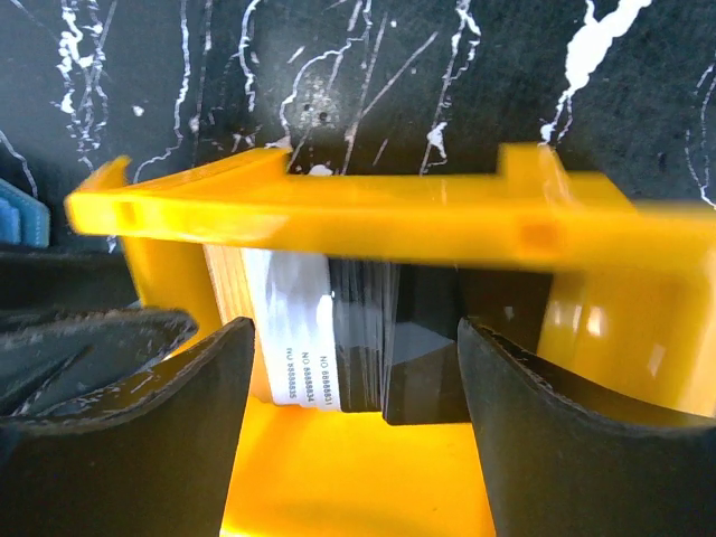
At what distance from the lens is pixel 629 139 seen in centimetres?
13.4

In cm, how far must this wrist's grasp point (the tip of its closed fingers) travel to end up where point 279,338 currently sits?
4.0

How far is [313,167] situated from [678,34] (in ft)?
0.39

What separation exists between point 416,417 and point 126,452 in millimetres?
130

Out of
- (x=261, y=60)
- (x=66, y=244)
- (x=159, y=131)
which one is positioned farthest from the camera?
(x=66, y=244)

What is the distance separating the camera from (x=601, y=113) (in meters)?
0.13

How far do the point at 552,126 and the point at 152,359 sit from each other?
6.21 inches

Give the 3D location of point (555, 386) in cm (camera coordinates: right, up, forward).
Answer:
(3.8, -2.2, 8.6)

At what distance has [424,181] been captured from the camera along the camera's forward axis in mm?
148

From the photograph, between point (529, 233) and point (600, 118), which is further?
point (600, 118)

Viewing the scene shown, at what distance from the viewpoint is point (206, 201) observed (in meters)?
0.10

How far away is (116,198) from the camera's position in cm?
10.0

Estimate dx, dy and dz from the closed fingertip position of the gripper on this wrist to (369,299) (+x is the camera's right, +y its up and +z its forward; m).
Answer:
(0.004, 0.010, 0.014)

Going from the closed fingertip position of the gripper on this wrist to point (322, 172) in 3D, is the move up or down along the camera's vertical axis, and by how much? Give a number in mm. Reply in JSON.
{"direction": "up", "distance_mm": 58}

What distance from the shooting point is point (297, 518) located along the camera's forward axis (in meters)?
0.15

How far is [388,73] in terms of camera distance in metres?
0.15

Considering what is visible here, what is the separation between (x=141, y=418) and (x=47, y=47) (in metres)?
0.18

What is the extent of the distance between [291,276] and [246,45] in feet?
0.28

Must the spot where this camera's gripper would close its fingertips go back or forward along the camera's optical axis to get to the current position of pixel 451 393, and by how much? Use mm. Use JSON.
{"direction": "forward", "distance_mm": 25}

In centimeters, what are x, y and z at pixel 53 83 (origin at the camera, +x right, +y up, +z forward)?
(-13.3, 8.1, 18.6)

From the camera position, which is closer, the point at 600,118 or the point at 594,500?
the point at 594,500

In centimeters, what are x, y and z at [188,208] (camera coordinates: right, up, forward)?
(-3.9, 1.4, 9.7)

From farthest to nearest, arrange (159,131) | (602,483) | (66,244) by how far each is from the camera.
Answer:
(66,244) > (159,131) > (602,483)

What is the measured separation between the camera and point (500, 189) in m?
0.13

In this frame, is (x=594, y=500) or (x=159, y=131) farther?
(x=159, y=131)

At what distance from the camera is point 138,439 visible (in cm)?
7.2

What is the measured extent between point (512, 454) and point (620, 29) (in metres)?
0.12
